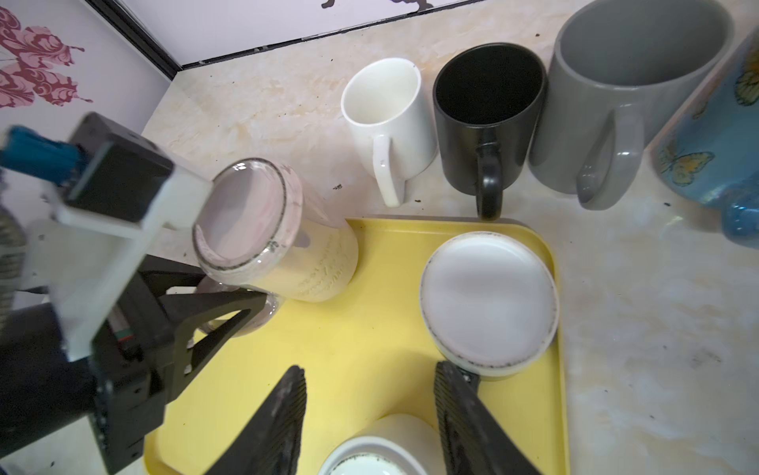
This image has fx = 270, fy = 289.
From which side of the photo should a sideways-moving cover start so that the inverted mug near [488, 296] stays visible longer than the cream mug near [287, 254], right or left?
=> left
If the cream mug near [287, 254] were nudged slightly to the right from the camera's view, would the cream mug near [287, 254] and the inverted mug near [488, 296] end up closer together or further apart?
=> closer together
